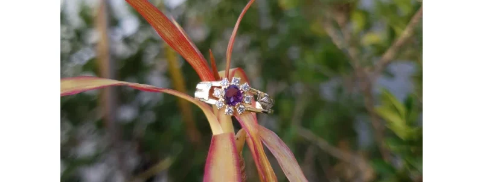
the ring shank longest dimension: 0.8 in
